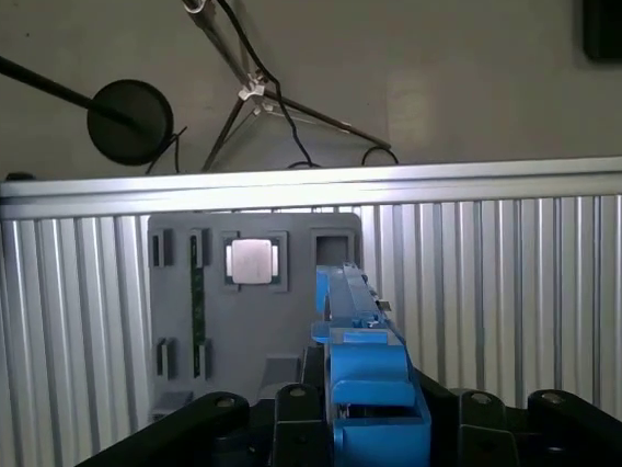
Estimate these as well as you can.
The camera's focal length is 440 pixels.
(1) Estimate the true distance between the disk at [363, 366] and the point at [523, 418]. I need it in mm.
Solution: approximately 45mm
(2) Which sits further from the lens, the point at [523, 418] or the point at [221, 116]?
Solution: the point at [221, 116]
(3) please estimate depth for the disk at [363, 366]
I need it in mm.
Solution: approximately 114mm
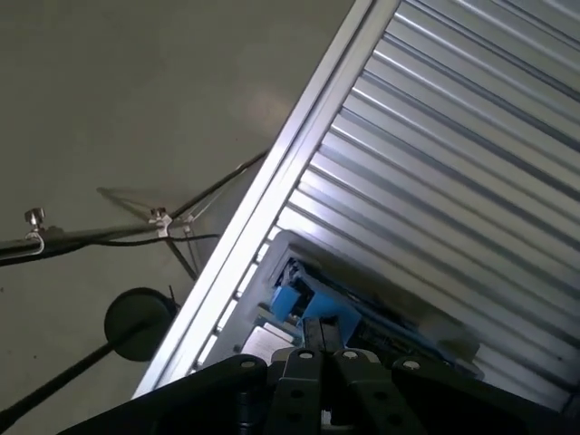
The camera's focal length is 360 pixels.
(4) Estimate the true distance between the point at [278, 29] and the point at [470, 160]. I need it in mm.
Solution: approximately 997mm
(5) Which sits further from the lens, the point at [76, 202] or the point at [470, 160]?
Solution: the point at [76, 202]
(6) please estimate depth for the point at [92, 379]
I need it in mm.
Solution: approximately 1143mm
